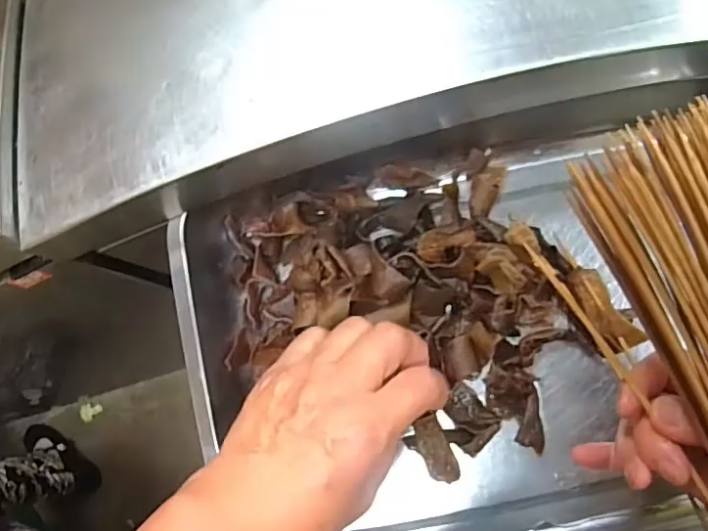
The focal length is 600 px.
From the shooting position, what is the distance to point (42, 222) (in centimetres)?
34.1

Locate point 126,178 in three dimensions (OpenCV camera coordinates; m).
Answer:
(-0.129, -0.053, 0.327)

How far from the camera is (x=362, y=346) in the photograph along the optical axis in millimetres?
281

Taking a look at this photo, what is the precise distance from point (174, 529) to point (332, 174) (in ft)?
0.77

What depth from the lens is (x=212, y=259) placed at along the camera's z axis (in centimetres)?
38.2

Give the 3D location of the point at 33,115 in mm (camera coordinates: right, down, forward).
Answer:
(-218, -111, 364)

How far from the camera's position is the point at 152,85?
13.30 inches

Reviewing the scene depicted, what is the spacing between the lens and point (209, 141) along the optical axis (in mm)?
319

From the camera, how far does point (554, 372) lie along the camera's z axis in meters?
0.34

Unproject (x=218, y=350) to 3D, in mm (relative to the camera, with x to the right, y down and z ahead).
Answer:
(-83, 51, 363)

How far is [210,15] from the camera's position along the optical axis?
336 millimetres

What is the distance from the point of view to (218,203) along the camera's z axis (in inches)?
15.72

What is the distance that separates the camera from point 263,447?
262mm
